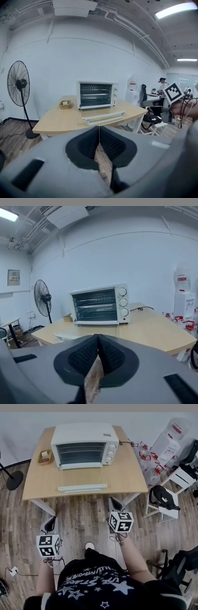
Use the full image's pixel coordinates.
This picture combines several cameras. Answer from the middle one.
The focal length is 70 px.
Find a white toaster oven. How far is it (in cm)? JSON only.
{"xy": [99, 304], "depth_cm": 48.7}
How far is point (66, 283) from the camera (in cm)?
156.8
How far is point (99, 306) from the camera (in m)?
0.49
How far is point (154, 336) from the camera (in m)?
0.26
